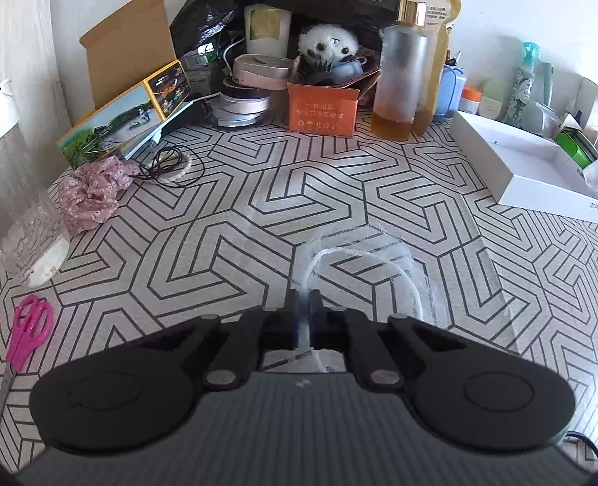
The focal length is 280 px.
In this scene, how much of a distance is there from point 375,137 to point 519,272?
23.8 cm

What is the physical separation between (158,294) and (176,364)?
5.07 inches

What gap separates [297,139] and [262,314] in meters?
0.27

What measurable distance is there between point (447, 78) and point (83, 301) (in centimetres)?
50.6

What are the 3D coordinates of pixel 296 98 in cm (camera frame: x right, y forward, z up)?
(-0.6, 29.9, 15.3)

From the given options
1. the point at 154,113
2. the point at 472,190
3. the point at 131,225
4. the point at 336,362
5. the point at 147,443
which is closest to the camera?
the point at 147,443

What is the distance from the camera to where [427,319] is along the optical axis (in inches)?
6.46

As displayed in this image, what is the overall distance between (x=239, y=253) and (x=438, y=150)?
0.29 m

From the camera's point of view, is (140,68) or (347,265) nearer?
(347,265)

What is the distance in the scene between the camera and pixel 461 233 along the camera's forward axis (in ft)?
0.73

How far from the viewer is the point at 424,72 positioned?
0.970 ft

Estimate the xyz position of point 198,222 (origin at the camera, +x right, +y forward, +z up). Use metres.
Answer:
(-0.084, 0.218, 0.007)

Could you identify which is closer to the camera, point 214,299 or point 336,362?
point 336,362

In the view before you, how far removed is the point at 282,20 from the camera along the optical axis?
300 millimetres

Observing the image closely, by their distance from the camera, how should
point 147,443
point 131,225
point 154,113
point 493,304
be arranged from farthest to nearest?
point 154,113, point 131,225, point 493,304, point 147,443

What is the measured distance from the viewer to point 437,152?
325 mm

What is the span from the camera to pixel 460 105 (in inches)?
16.99

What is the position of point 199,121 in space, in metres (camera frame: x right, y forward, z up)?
(-0.145, 0.354, 0.155)

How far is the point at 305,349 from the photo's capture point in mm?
146

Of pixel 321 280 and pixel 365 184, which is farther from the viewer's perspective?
pixel 365 184

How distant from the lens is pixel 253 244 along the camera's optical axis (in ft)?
0.67

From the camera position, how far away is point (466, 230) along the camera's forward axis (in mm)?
225

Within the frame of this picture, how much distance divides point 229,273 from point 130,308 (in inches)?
3.01
